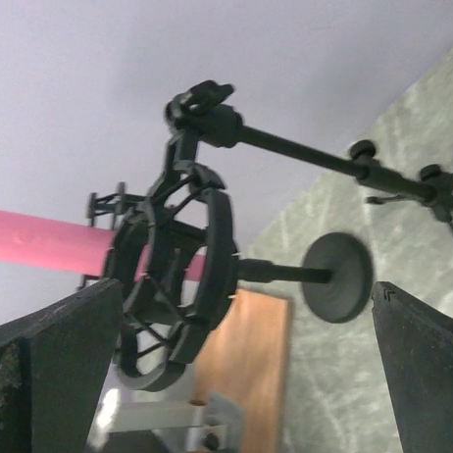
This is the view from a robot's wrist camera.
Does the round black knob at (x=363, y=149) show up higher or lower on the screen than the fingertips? higher
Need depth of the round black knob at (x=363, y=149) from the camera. about 31.6 centimeters
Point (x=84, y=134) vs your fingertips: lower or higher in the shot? higher
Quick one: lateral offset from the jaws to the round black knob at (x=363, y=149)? right 8.0 centimeters
